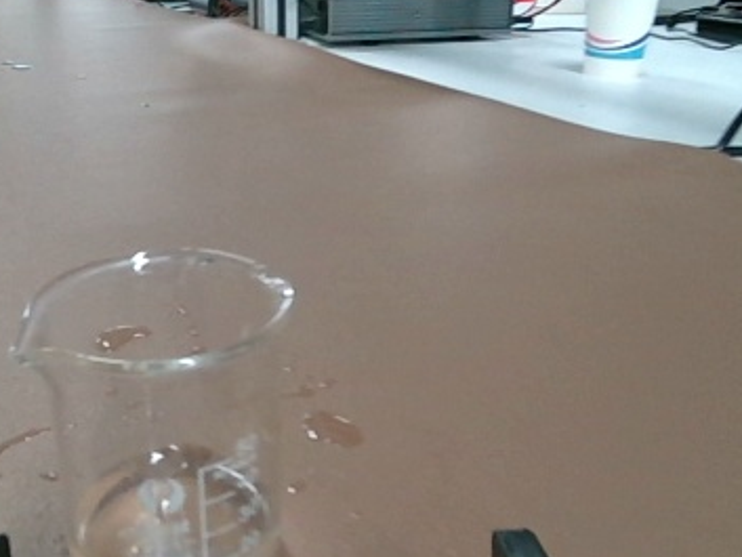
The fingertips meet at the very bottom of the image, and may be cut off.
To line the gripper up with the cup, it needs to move 18 mm to the left.
